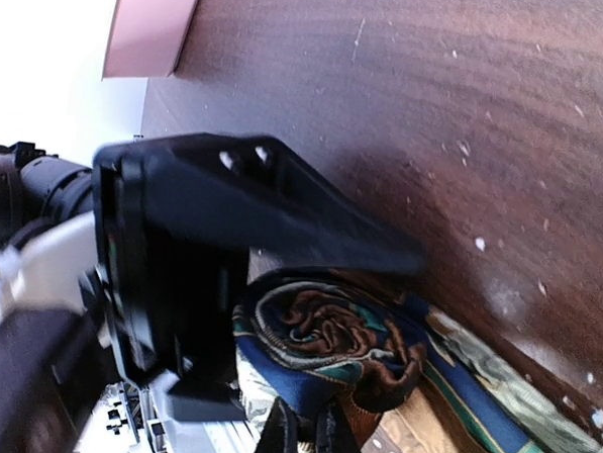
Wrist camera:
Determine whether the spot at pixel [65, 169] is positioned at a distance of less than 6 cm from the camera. No
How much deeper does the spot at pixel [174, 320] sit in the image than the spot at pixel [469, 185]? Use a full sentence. The spot at pixel [174, 320] is more remote from the camera than the spot at pixel [469, 185] by 2.4 cm.
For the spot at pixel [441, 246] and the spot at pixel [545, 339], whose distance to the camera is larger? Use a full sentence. Of the two, the spot at pixel [441, 246] and the spot at pixel [545, 339], the farther is the spot at pixel [441, 246].
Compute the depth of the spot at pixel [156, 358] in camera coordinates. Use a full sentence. Looking through the camera, the spot at pixel [156, 358] is about 12.1 cm away.
